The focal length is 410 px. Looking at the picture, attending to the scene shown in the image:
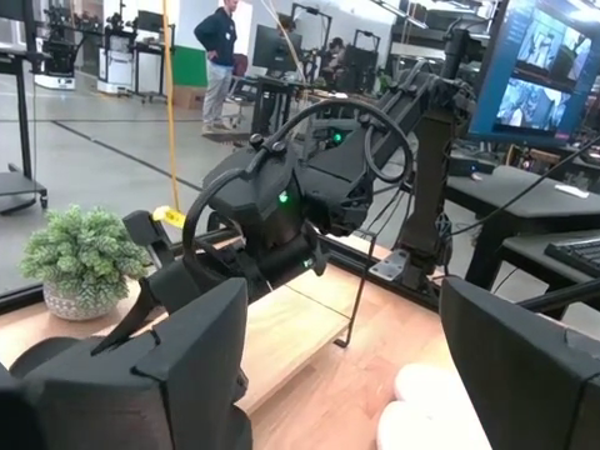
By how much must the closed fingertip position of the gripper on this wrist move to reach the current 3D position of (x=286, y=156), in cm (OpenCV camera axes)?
(-2.3, -7.4, 21.1)

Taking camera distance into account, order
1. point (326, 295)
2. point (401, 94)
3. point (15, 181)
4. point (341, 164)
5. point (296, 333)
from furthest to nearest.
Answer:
point (15, 181) > point (326, 295) > point (296, 333) > point (401, 94) > point (341, 164)

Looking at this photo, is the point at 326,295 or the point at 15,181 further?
the point at 15,181

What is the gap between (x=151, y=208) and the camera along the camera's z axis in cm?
299.3

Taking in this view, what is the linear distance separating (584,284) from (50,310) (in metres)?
0.756

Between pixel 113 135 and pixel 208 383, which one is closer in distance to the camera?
pixel 208 383

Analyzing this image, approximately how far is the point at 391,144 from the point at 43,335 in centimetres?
47.3

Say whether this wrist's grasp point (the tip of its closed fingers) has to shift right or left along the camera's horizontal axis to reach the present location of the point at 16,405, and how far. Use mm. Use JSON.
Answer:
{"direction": "left", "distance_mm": 38}

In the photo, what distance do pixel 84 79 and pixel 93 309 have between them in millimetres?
6502

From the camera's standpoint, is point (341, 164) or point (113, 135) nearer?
point (341, 164)

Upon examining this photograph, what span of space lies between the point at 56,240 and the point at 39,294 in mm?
114

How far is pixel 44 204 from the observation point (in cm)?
272.8

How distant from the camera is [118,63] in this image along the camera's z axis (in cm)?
548.4

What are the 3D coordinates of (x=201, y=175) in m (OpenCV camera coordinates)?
(-0.918, -0.464, 3.843)

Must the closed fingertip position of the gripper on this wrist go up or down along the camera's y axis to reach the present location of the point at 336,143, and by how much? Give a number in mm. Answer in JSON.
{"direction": "up", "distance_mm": 101}

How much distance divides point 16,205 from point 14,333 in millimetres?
2562

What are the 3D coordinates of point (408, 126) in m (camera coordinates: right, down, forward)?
(0.121, -0.110, 0.450)

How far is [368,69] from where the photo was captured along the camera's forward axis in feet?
15.677

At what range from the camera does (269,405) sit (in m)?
0.466

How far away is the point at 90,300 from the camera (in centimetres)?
49.4

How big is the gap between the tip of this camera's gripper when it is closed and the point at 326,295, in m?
0.614

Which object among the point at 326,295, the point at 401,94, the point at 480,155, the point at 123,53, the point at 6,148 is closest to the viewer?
the point at 401,94

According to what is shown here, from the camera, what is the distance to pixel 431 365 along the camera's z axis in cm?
52.8

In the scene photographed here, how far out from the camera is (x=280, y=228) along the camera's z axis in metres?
0.337

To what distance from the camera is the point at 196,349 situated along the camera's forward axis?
71 mm

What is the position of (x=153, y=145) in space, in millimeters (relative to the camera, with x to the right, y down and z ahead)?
(-1559, -845, 4356)

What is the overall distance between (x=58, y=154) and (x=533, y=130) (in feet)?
12.653
